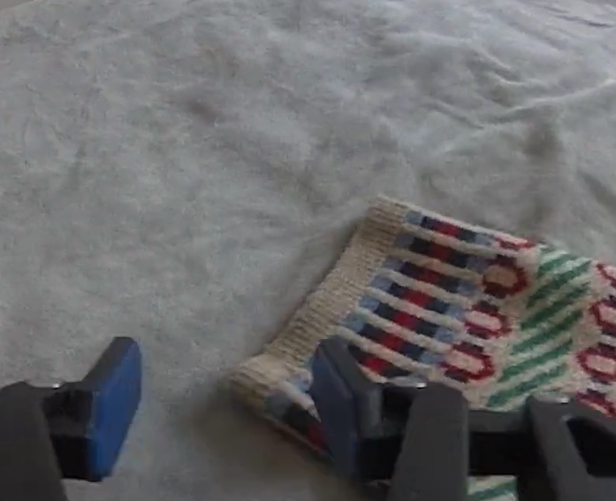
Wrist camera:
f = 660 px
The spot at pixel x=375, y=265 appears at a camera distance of 22.6 cm.
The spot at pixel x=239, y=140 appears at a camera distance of 28.6 cm.
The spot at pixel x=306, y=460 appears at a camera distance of 17.3 cm.
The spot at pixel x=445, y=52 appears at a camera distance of 35.5 cm.
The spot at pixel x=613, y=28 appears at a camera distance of 42.6 cm.
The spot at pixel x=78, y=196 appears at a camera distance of 25.1 cm.
